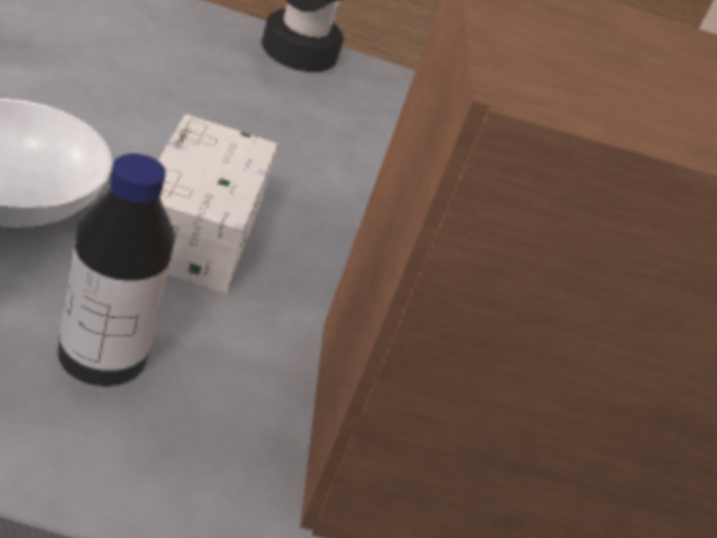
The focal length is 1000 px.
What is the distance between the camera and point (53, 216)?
0.699 m

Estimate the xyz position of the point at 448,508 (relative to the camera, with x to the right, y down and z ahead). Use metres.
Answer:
(0.051, 0.135, 0.574)

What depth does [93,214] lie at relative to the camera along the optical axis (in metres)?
0.576

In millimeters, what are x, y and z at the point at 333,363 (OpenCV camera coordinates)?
(-16, 59, 634)

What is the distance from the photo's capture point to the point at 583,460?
0.545 meters

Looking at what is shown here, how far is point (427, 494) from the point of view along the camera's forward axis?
1.861 ft

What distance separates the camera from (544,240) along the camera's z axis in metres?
0.458

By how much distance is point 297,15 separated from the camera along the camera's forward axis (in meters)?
1.016

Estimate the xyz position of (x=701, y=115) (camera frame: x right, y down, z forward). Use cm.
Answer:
(16.7, -7.4, 48.0)

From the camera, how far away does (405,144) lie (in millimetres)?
572

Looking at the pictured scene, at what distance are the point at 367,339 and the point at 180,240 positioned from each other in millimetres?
230

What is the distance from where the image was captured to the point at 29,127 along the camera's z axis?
0.780 meters

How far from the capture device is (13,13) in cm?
95.8
